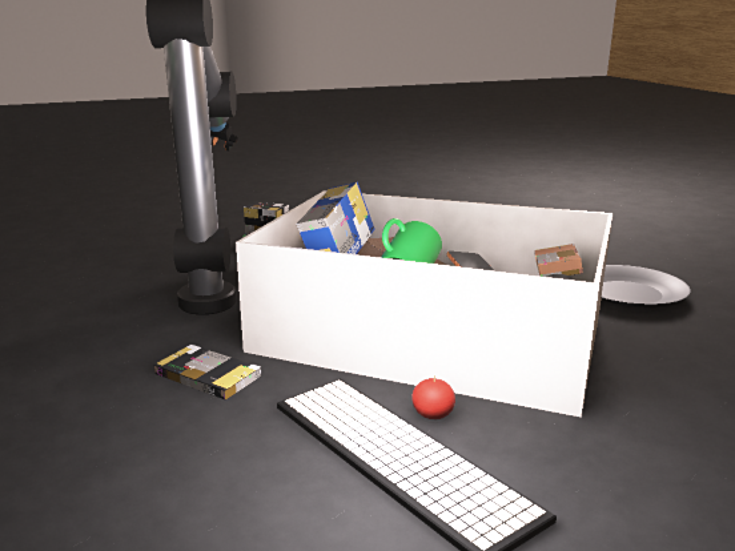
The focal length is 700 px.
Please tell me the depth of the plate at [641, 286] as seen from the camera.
Approximately 5.3 feet.

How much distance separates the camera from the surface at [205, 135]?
Roughly 4.5 feet.

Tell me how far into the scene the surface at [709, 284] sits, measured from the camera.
It's about 5.4 feet away.

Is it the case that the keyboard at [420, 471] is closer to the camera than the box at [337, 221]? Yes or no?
yes

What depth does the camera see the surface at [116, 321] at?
The camera is 4.7 feet from the surface at [116, 321].

